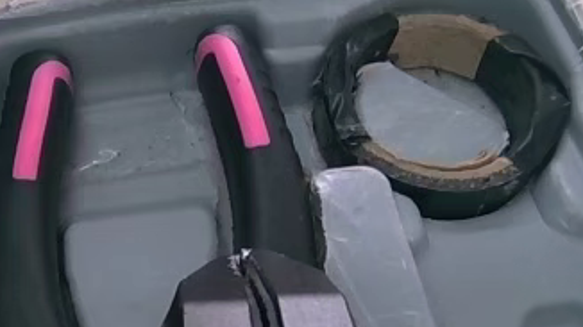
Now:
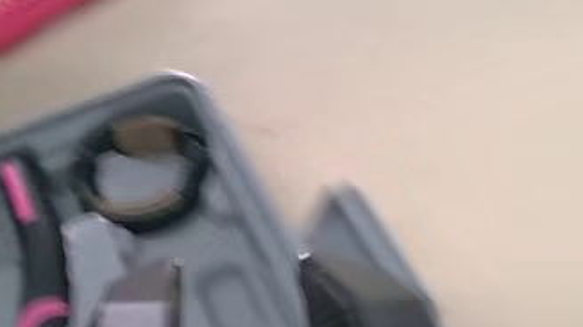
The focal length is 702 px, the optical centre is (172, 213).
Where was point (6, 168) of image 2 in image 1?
[223, 45]
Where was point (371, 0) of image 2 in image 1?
out of view
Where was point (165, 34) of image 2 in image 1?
out of view
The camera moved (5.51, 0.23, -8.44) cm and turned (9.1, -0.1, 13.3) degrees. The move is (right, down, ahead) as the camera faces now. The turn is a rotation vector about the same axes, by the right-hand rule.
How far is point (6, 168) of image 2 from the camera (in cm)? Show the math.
In image 1: (223, 45)
Lens distortion: small
With the camera's turn undone = (223, 45) rotated by (-9.1, 0.1, -13.3) degrees = (197, 151)
Disparity in x = 197 - 6 = 191 px
Pixels from centre = 197 - 172 = 25 px
Depth = (focal length * move right - pixels from centre * move ahead) / disparity = (702 * 5.51 - 25 * (-8.44)) / 191 = (3868.02 - (-211)) / 191 = 4079.02 / 191 = 21.4 cm
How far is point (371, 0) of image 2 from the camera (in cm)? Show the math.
In image 1: out of view, so can't triangulate
Estimated depth ≈ 26.9 cm
